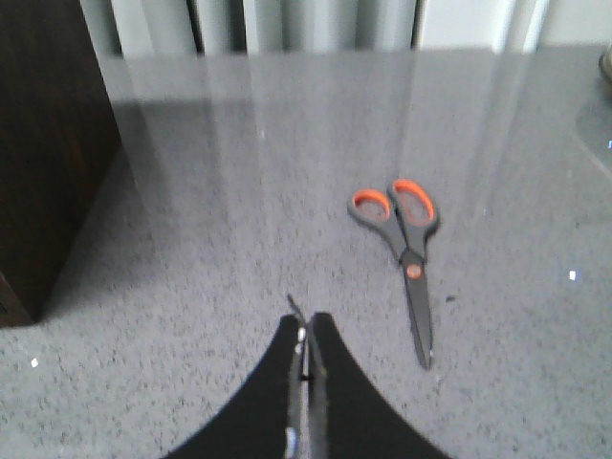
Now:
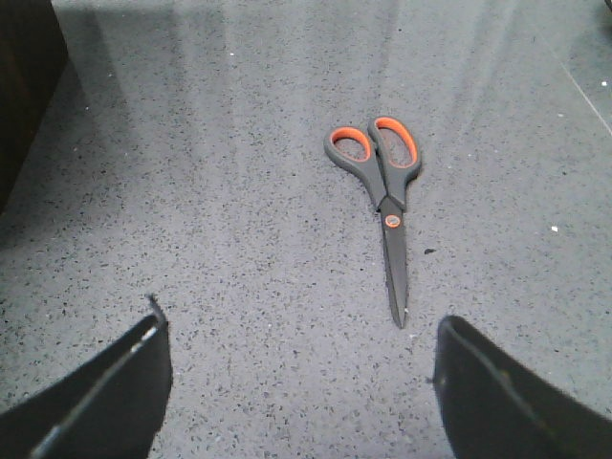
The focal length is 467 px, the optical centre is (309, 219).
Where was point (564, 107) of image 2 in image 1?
[572, 166]
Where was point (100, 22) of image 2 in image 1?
[146, 113]
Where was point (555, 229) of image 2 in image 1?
[572, 276]
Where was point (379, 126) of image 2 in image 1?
[397, 189]
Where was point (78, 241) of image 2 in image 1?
[127, 296]
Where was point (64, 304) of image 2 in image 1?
[113, 352]
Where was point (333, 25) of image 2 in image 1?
[351, 106]
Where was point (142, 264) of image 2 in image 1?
[184, 315]
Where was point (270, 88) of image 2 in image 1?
[296, 160]
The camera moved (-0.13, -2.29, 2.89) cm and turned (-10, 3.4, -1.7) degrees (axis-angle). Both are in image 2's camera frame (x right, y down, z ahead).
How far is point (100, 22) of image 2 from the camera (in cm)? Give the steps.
In image 1: (146, 113)
Lens distortion: small
Corrected for the turn = (146, 113) rotated by (10, -3.4, 1.7) degrees = (108, 13)
Disparity in y = 13 - 22 = -9 px, too small to triangulate
Depth: about 51.0 cm
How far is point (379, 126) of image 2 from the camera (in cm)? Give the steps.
In image 1: (397, 189)
Lens distortion: small
Corrected for the turn = (397, 189) rotated by (10, -3.4, 1.7) degrees = (373, 108)
Disparity in y = 108 - 126 = -18 px
Pixels from centre = 108 - 219 = -111 px
Depth = (focal length * move down - pixels from centre * move ahead) / disparity = (467 * (-2.29) - (-111) * 2.89) / (-18) = (-1069.43 - (-320.79)) / (-18) = -748.64 / (-18) = 41.6 cm
